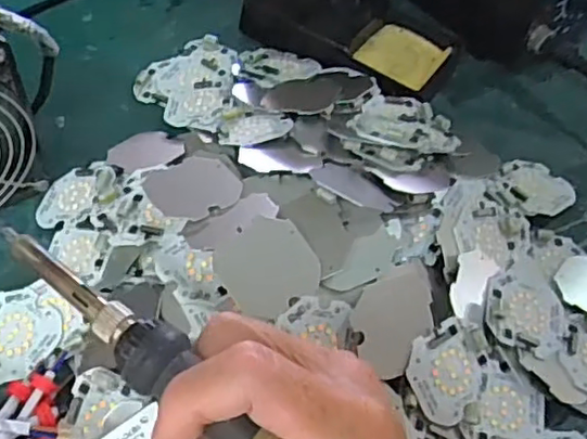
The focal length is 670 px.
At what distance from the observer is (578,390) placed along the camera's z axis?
360 mm

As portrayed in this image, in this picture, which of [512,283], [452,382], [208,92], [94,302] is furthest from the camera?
[208,92]

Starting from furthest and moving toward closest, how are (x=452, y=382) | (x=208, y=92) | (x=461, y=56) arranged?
1. (x=461, y=56)
2. (x=208, y=92)
3. (x=452, y=382)

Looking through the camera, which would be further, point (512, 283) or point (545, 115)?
point (545, 115)

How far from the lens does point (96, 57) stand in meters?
0.485

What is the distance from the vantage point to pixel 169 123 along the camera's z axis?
442 millimetres

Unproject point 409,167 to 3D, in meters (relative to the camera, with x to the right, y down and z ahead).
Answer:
(0.066, -0.030, 0.391)

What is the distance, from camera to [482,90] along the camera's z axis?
0.502 metres

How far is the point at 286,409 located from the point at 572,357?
238mm

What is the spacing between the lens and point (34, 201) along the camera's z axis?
40.6 cm

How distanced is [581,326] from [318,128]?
18.9 centimetres

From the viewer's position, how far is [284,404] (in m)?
0.183

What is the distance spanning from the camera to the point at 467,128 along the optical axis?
18.58 inches

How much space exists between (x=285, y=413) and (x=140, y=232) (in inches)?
7.64

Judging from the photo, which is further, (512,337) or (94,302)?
(512,337)

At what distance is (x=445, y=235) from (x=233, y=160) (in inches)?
4.96

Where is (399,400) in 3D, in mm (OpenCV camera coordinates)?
(52, 90, 336)

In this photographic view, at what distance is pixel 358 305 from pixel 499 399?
3.60 inches

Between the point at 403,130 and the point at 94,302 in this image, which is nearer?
the point at 94,302

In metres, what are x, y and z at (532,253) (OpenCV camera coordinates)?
(0.143, 0.020, 0.412)

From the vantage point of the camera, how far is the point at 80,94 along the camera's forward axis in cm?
46.5

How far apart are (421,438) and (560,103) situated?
0.928 feet

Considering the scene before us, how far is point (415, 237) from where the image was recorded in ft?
1.238
